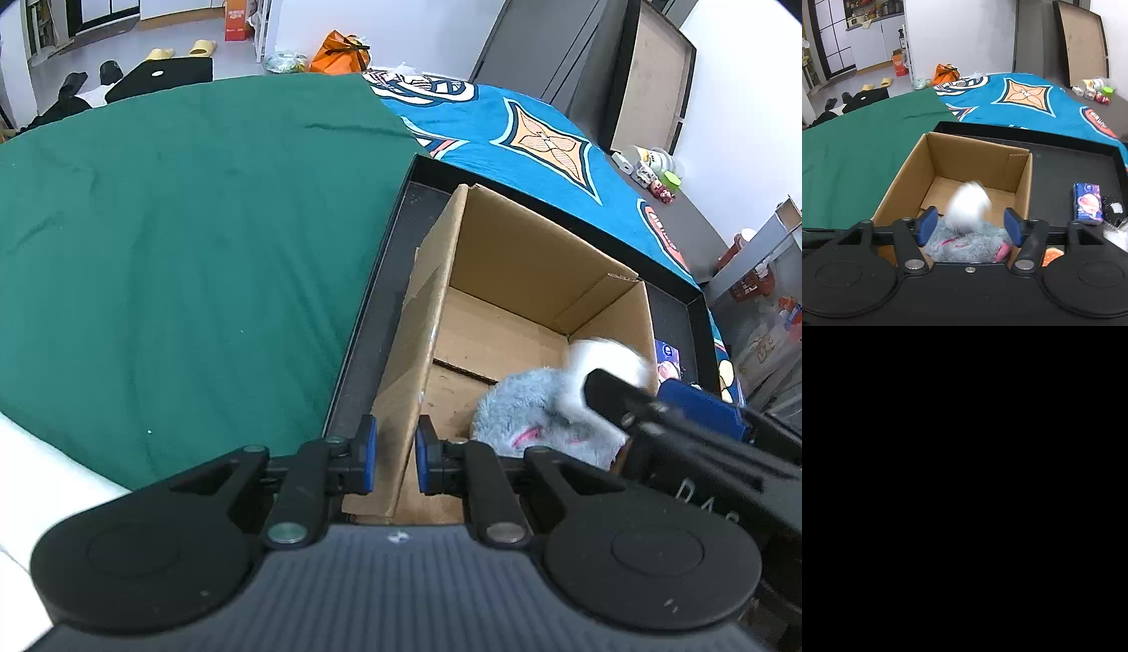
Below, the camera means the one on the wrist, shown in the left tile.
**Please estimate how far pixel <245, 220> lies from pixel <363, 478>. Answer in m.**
around 0.25 metres

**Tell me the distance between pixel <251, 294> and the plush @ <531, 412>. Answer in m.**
around 0.20 metres

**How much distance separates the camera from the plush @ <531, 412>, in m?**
around 0.18 metres

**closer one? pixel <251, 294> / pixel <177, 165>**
pixel <251, 294>

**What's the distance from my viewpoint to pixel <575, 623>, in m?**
around 0.04 metres

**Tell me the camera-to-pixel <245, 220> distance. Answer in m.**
around 0.28 metres

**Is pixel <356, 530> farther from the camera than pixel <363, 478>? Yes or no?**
no

